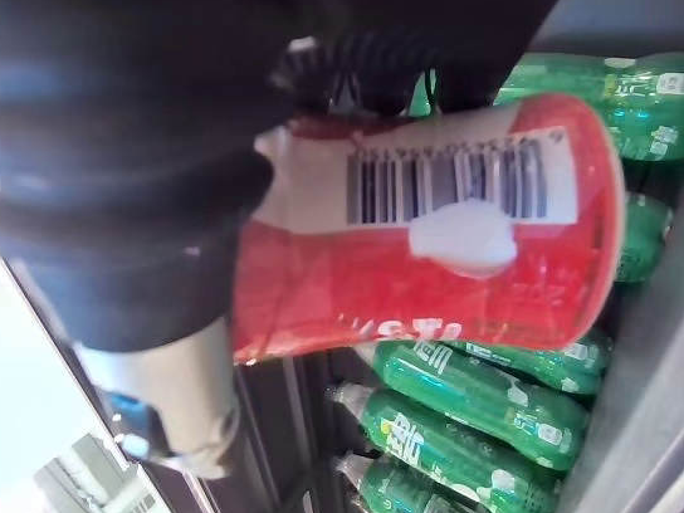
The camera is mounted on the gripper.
**What's farther from the viewpoint: the spot at column 381, row 49 or the top shelf located at column 663, row 448? Reply in plain English.**
Farther: the top shelf located at column 663, row 448

**What's the depth to the spot at column 522, row 298 (cm)? Reply in plain English.**
Depth: 8.6 cm.

**Taking depth into account, what's the distance between the top shelf located at column 663, row 448 and the red chips tub located at column 424, row 234 (cm)? Reply in plain English.**
Approximately 12.1 cm.

